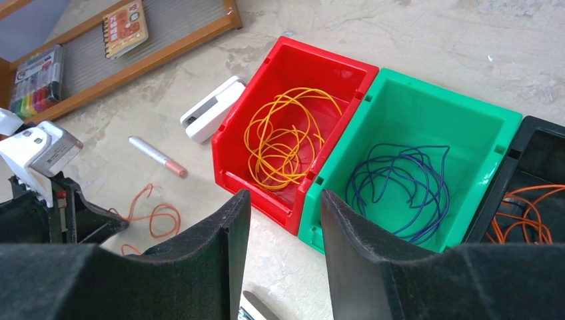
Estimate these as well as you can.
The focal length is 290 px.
### Find the left/right offset of the white boxy gadget at x=213, y=110 relative to the tips of the gripper.
left by 0.097 metres

### Could you say whether the black bin at x=526, y=143 or the marker at x=158, y=157 is closer to the end effector tips?
the black bin

### distance left right from fingers to the green bin at x=433, y=100?
right by 0.130 metres

### Tell me if the tool tip is pointed at the red bin at x=293, y=67 with no more than 0.03 metres of miss. (Y/N)
N

### How far should I advance the hand so its fingertips are level with the white boxy gadget at x=213, y=110?
roughly 0.213 metres

